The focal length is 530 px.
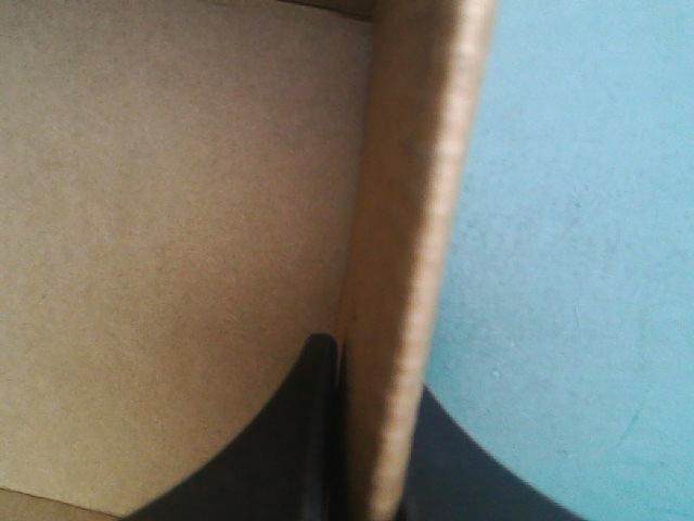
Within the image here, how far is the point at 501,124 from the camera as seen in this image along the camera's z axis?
0.274 meters

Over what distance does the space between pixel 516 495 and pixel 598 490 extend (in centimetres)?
23.3

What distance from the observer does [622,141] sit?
268mm

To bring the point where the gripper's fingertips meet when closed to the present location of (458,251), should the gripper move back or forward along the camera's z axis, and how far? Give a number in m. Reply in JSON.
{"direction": "forward", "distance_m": 0.145}

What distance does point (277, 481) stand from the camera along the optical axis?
2.65 inches

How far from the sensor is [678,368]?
25.8 cm

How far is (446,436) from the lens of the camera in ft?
0.263

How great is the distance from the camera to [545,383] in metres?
0.262

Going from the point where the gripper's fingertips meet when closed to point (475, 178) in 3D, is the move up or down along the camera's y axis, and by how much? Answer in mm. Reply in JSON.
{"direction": "up", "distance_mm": 61}

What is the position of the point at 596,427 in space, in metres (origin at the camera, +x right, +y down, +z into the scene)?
(0.120, 0.092, 0.259)

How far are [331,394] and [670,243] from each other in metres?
0.232

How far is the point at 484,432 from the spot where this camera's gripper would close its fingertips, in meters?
0.165

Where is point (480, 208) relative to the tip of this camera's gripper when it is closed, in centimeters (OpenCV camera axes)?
(6.7, -4.5, 14.8)

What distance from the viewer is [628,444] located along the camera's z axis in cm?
25.7

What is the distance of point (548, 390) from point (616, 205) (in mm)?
96

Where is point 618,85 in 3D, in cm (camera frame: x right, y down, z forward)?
(13.6, -7.5, 27.1)

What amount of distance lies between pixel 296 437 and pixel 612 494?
0.789 ft

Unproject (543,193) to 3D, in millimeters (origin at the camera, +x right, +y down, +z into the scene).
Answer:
(99, -21, 269)

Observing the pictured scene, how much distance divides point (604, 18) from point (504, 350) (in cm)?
17.4

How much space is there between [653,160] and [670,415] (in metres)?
0.123

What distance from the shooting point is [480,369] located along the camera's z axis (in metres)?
0.263

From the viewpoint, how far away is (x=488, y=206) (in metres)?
0.270
